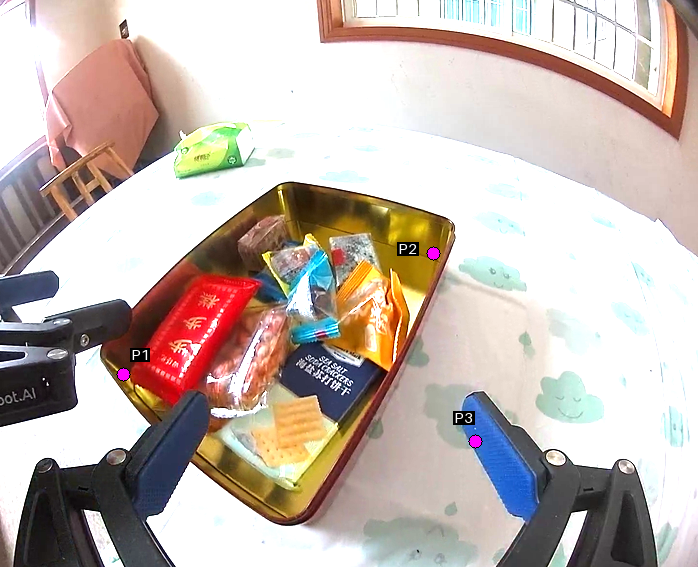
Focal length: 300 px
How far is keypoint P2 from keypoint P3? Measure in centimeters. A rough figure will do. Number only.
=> 19
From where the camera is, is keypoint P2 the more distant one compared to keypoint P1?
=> yes
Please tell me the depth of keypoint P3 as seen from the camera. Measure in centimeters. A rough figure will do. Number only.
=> 9
